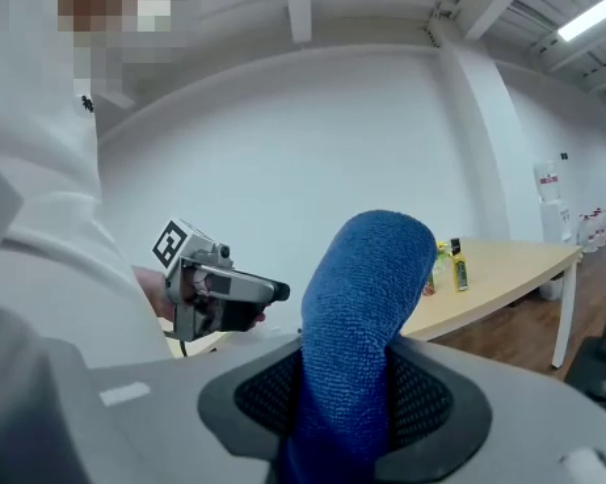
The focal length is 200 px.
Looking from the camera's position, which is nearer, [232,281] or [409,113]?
[232,281]

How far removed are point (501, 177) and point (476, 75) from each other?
1.000m

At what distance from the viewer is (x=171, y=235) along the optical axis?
251 millimetres

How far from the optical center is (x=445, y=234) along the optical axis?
1373mm

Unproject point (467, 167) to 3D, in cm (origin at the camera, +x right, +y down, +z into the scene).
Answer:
(143.0, -67.9, 130.5)

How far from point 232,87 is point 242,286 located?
1.946 meters

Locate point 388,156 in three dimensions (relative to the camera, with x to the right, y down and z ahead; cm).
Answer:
(65.7, -68.2, 138.1)

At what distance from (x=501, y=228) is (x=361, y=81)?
1.772 meters

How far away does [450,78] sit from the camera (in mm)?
1195

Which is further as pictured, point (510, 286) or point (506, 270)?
point (506, 270)

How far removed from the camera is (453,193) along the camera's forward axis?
1.341m

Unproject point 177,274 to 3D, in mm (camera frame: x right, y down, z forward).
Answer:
(-156, 40, 234)

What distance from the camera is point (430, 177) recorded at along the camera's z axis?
135.5 cm

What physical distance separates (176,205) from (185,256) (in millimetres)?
1651

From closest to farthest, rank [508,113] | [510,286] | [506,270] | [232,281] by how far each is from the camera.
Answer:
[232,281] < [510,286] < [506,270] < [508,113]

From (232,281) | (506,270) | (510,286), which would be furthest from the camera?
(506,270)

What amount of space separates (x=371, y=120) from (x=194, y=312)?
1.700 metres

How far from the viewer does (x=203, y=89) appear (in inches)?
58.74

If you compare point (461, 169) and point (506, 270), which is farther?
point (461, 169)

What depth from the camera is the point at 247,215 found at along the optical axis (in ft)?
4.983

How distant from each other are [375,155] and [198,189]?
143.7cm

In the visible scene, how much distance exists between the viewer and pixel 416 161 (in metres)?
1.359

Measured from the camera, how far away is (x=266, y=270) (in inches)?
60.29
